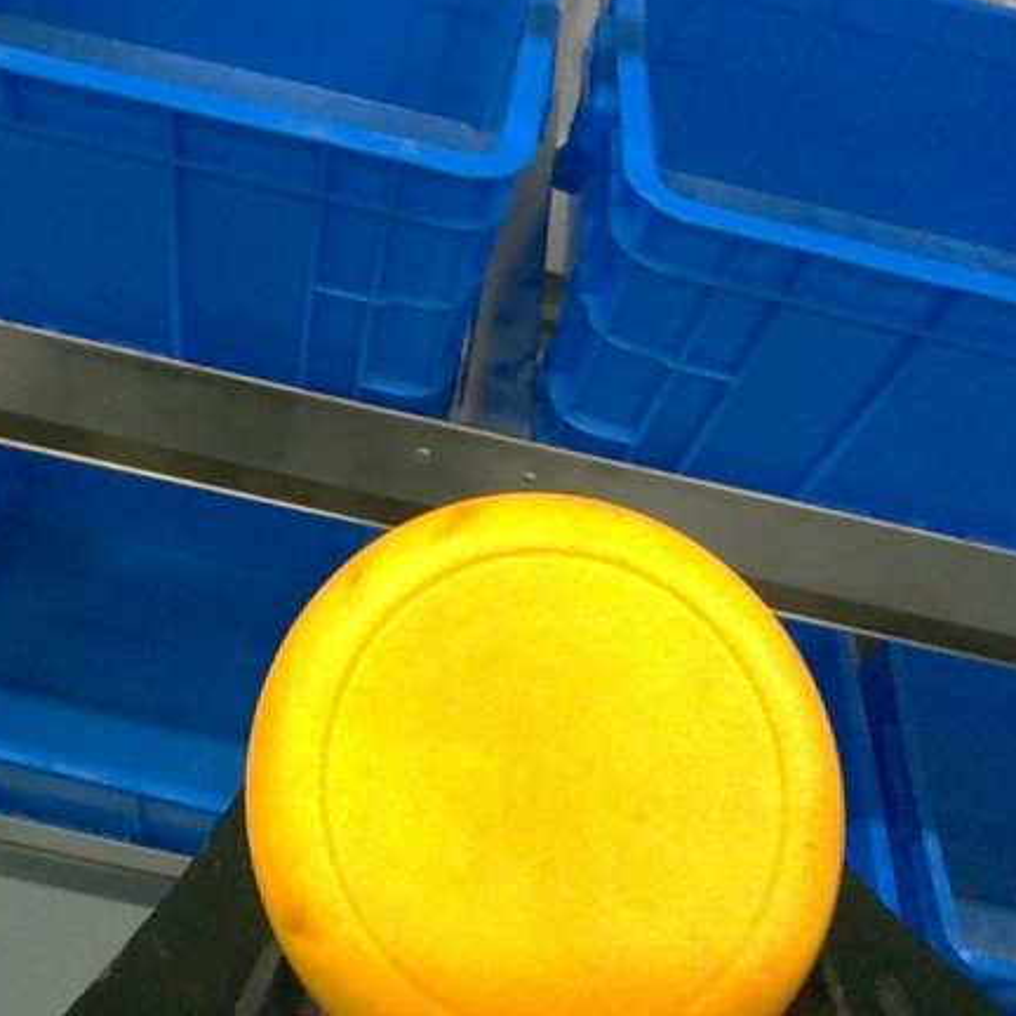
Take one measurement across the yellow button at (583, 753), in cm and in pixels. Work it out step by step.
Real span ~ 4.3 cm
Endpoints: (248, 753), (838, 753)
Apparent span = 838 - 248 = 590 px
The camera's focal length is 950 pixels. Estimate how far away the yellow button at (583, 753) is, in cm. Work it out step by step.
Distance = focal length * real span / apparent span = 950 * 4.3 / 590 = 6.9 cm
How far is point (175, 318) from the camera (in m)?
0.440
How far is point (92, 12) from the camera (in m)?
0.642
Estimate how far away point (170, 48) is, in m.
0.652
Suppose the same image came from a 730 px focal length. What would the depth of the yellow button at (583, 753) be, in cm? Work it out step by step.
Distance = focal length * real span / apparent span = 730 * 4.3 / 590 = 5.3 cm
